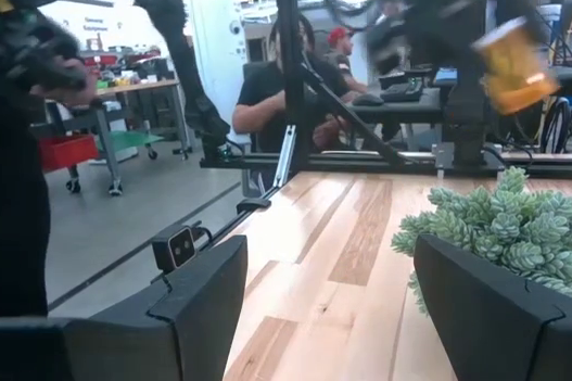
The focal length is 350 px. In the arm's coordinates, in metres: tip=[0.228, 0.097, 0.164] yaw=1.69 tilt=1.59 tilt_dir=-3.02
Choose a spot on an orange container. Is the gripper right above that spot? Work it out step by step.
Orange container: pixel (512, 65)
Spot straight below the gripper: below the picture
Offset right in the picture ~ 0.164 m
Offset up in the picture ~ 0.201 m
Picture right, in the arm's axes = (cos(yaw), sin(yaw)) = (cos(1.69), sin(1.69)) = (-0.119, 0.993)
Picture up, in the arm's axes = (-sin(yaw), cos(yaw)) = (-0.993, -0.119)
Move = offset right * picture right + offset up * picture up = 0.164 * (-0.119, 0.993) + 0.201 * (-0.993, -0.119) = (-0.219, 0.139) m
New position = tip + move = (0.228, 0.097) + (-0.219, 0.139) = (0.009, 0.236) m
Length of the move = sqrt((-0.219)**2 + 0.139**2) = 0.259 m
Lined up (within 0.02 m)? 0.259 >= 0.02, so no
